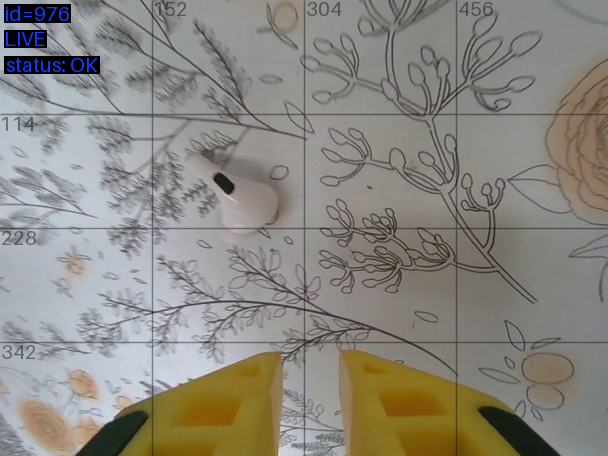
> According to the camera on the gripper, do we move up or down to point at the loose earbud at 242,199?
It has to go up to point at the loose earbud at 242,199.
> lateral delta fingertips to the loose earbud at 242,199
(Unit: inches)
Just about 0.8 in to the left.
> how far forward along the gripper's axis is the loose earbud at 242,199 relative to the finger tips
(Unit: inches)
1.5 in forward.
